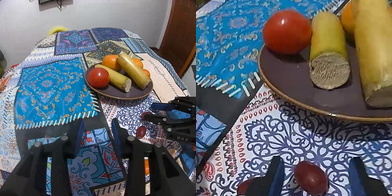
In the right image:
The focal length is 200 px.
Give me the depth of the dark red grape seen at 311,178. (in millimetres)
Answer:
130
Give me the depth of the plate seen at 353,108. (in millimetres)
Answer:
148
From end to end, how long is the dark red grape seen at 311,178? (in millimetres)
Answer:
29
